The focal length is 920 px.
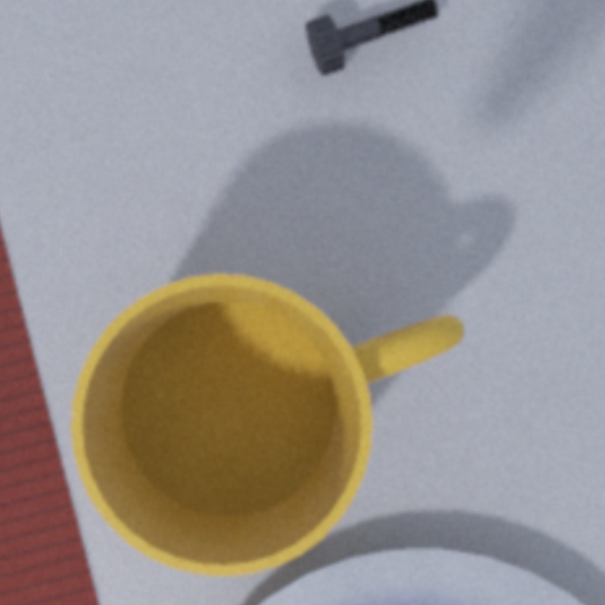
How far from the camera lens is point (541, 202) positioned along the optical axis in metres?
0.33

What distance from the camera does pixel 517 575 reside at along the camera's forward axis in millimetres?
306

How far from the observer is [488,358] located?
327 mm

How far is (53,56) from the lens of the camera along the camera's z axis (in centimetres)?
32.5

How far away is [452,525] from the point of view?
0.32 meters

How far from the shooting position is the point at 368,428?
245mm

